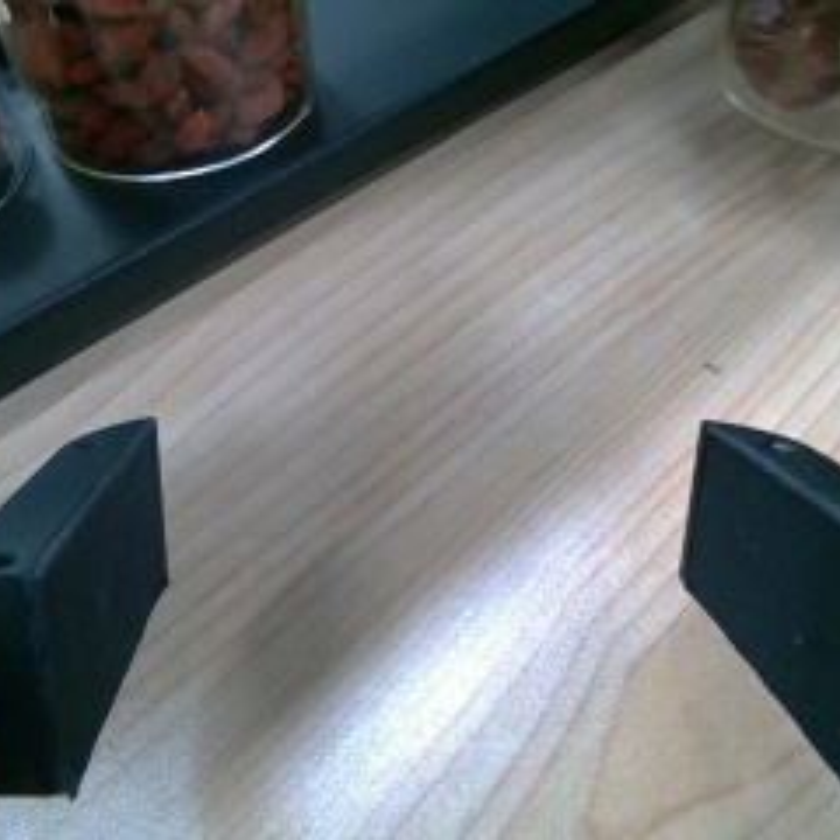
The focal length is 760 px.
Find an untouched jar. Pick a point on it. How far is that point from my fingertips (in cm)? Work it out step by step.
Where the fingertips would meet: at (421, 470), depth ≈ 11.4 cm
Untouched jar: at (169, 78), depth ≈ 14.7 cm
Ahead = object depth - fingertip depth = 14.7 - 11.4 = 3.3 cm
Right of the fingertips ≈ -4.6 cm
Down from the fingertips ≈ -7.4 cm
Distance = sqrt(ahead^2 + right^2 + down^2) = sqrt(3.3^2 + (-4.6)^2 + (-7.4)^2) = 9.3 cm
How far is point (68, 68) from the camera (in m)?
0.146
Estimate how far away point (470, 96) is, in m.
0.184
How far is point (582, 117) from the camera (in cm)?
19.4
